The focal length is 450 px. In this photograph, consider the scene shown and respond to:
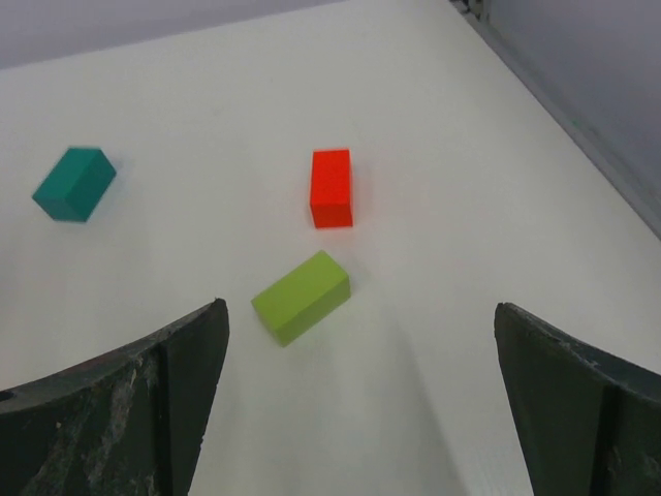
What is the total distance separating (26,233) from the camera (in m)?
0.330

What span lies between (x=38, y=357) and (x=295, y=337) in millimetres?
149

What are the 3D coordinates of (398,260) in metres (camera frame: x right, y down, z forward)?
(0.043, 0.008, 0.277)

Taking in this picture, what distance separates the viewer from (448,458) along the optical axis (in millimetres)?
208

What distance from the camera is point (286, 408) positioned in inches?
9.16

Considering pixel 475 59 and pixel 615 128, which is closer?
pixel 615 128

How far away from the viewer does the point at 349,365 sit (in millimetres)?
242

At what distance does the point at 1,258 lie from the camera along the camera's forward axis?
12.53 inches

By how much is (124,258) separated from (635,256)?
326 mm

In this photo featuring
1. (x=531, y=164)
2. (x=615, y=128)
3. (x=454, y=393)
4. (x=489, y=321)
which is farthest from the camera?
(x=615, y=128)

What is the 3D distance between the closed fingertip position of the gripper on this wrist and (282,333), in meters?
0.102

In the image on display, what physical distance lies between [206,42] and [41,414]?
46.1 cm

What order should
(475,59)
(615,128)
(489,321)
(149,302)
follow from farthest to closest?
1. (475,59)
2. (615,128)
3. (149,302)
4. (489,321)

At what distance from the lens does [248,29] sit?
0.467 meters

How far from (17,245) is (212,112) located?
0.174 m

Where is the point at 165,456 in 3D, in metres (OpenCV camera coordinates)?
(-0.038, 0.049, 0.107)

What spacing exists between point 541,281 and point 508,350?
0.145 m

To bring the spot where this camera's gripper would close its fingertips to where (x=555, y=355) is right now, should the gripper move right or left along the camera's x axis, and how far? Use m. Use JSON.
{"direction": "right", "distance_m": 0.041}

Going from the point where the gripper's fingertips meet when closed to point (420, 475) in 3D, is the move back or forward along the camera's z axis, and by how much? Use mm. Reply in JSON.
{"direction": "forward", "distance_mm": 57}

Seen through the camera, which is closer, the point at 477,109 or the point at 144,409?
the point at 144,409

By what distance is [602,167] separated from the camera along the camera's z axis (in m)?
0.313

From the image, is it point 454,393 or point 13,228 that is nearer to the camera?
point 454,393

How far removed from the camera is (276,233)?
0.303m

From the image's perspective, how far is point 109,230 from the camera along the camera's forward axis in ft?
1.054

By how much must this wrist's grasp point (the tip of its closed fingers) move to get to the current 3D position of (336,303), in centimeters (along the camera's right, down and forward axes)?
(-0.6, 1.0, 11.0)

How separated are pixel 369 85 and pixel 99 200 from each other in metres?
0.233

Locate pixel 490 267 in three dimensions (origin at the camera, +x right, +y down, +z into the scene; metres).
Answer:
(0.098, 0.012, 0.266)
